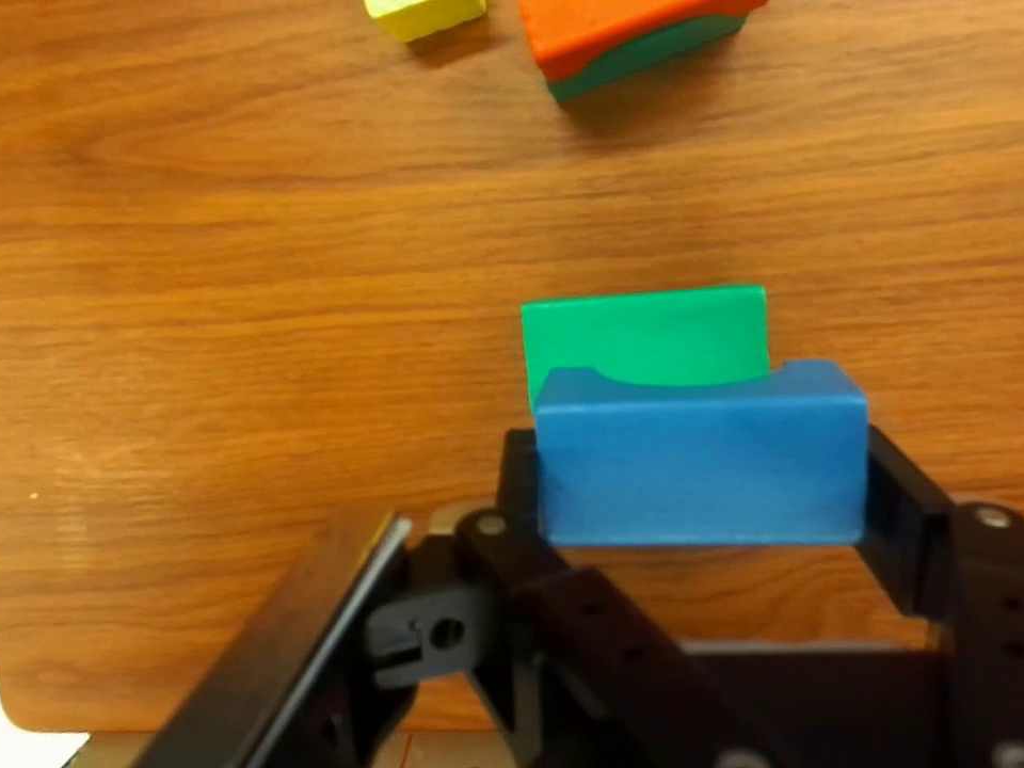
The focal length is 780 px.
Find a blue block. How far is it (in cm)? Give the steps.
Pixel: (681, 465)
Edges: (539, 454), (867, 452)
Apparent span = √((867 - 539)² + (454 - 452)²) = 328 px
Physical span ≈ 6.2 cm
Depth = focal length × physical span / apparent span = 780 × 6.2 / 328 = 14.7 cm
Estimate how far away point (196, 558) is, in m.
0.291
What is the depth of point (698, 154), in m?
0.245
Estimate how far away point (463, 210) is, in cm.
25.7
